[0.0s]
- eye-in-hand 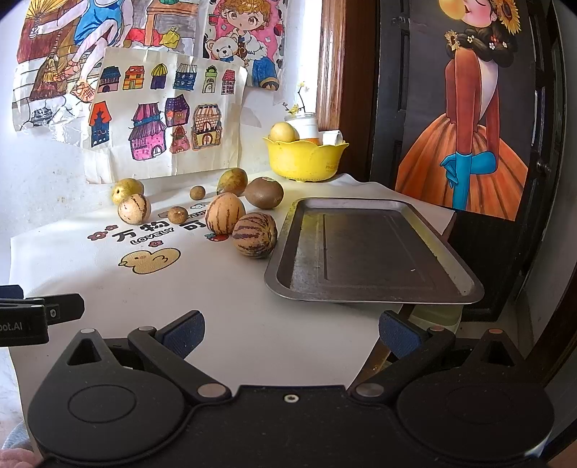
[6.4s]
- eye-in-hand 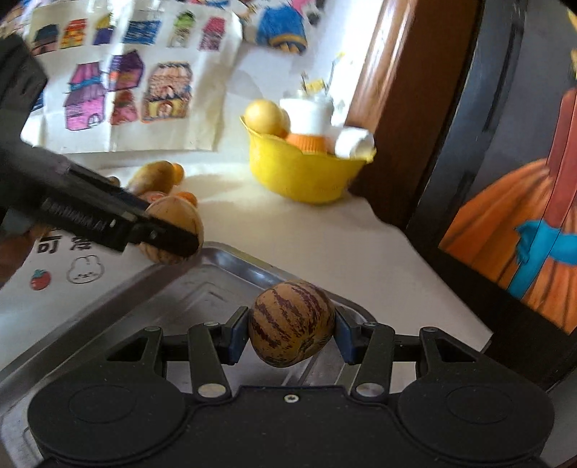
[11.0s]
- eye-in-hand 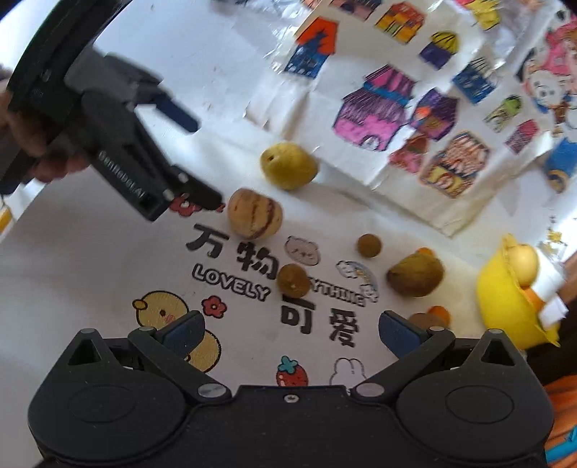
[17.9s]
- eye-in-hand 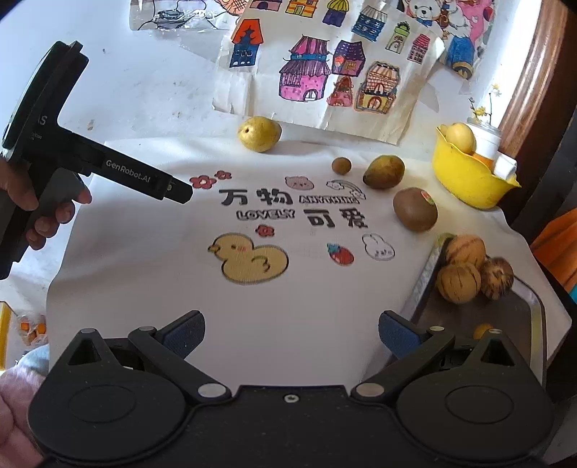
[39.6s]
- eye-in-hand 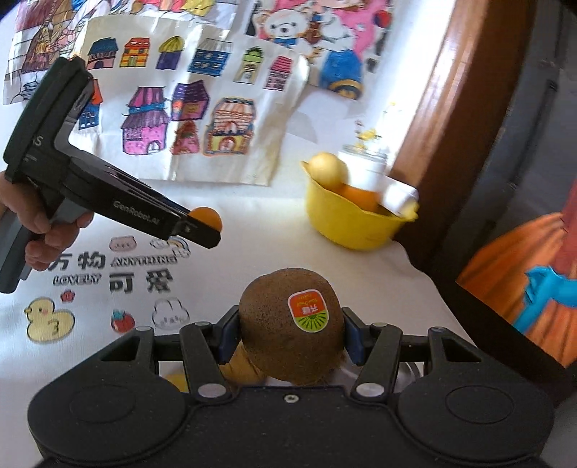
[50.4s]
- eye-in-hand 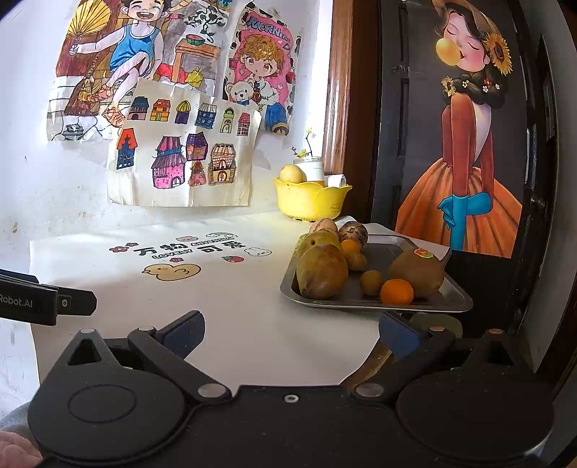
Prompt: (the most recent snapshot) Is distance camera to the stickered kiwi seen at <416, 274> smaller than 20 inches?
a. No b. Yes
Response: b.

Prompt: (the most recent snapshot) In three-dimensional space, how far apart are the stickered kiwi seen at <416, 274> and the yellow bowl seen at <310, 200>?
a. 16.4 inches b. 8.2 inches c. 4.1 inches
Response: a.

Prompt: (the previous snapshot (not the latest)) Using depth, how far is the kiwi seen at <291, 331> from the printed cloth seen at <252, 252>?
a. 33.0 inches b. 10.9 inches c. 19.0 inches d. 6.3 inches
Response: b.

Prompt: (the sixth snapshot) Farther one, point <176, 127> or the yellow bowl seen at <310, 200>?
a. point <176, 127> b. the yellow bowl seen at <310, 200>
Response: b.

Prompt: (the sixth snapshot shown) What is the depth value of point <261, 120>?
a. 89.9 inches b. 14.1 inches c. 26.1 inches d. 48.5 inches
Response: c.

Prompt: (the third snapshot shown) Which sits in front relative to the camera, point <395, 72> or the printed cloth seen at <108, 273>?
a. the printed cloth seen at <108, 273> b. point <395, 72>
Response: a.

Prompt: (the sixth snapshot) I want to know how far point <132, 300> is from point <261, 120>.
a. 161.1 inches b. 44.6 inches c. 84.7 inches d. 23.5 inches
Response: d.

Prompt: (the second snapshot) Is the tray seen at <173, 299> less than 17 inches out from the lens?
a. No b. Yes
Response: b.

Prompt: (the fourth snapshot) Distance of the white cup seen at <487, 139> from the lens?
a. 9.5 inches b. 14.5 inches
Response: b.

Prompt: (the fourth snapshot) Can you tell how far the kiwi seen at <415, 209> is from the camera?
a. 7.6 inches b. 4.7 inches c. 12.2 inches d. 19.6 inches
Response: c.

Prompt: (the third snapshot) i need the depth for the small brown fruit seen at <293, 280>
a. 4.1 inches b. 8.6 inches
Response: b.

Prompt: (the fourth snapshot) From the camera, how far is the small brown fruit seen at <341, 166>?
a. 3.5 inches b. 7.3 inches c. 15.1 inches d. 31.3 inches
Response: c.

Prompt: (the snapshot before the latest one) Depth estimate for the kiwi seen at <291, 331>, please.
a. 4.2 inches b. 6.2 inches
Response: a.

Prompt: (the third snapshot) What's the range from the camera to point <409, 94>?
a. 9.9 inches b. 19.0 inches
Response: a.

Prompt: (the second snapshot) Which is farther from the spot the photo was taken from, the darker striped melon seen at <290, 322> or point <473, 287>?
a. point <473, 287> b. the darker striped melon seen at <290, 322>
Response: a.

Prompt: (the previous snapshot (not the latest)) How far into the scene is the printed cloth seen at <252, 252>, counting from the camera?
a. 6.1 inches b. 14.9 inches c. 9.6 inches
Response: b.

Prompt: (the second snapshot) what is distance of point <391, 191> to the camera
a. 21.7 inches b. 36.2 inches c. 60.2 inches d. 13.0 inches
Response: a.

